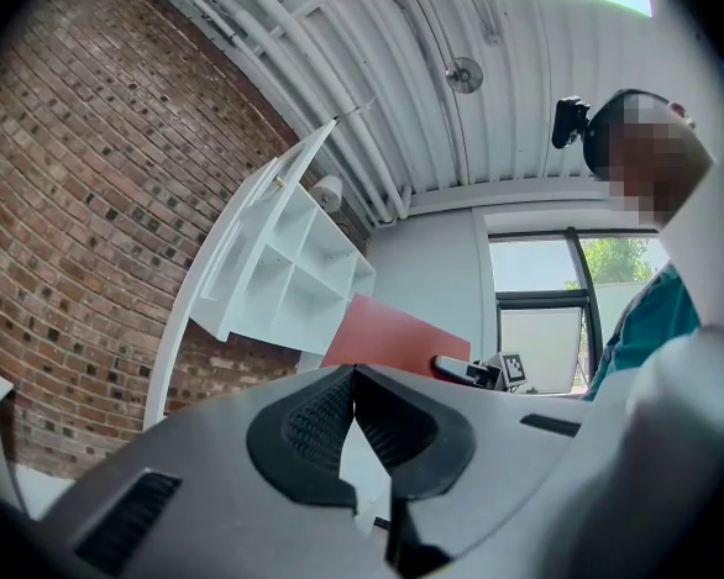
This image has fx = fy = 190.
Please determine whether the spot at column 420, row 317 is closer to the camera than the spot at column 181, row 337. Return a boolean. false
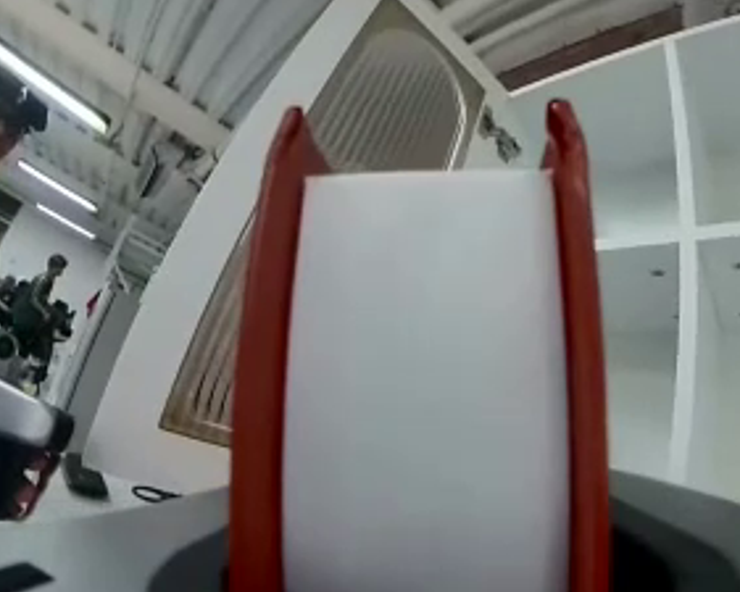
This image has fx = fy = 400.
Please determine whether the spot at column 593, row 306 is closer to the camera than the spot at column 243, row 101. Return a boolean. true
